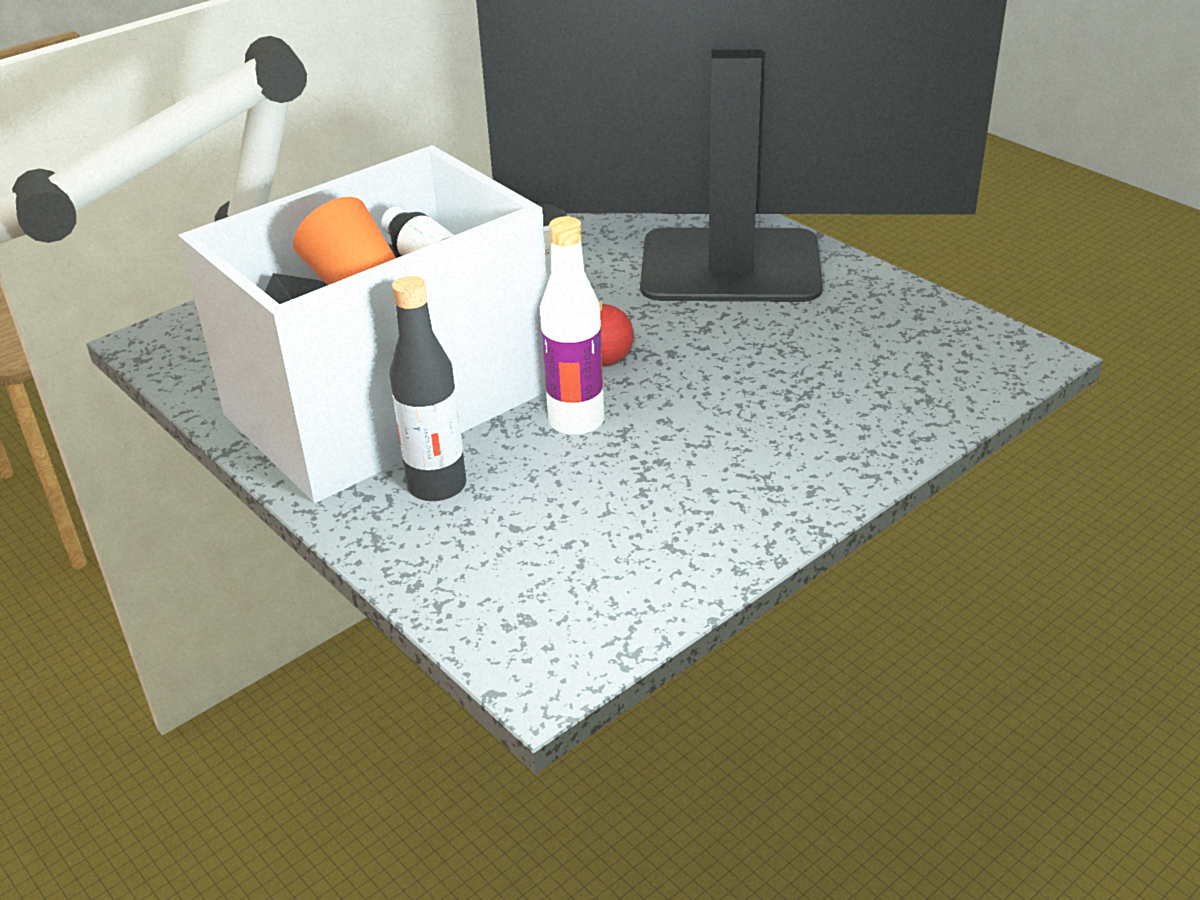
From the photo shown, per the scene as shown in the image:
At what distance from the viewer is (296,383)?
1.263m

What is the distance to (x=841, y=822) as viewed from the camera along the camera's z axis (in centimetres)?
208.8

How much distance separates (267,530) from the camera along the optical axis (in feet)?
7.317

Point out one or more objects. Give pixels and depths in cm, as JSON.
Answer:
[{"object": "monitor", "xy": [739, 122], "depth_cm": 153.7}]

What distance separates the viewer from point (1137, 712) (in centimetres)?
224.1

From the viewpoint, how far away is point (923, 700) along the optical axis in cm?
227.8

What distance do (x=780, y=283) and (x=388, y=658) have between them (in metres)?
1.127

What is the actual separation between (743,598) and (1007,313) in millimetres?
2229

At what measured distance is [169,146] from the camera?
1386 mm

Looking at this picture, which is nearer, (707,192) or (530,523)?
(530,523)

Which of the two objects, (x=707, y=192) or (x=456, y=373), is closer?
(x=456, y=373)

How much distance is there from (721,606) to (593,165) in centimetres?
63.7

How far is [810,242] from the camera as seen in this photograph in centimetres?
170.7

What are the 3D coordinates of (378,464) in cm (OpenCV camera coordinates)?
(-22.5, 1.5, 137.6)

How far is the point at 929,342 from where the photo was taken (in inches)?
60.43

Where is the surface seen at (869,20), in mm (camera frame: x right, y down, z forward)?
(295, -471, 1482)

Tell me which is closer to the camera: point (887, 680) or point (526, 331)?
point (526, 331)

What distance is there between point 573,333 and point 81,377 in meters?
0.874
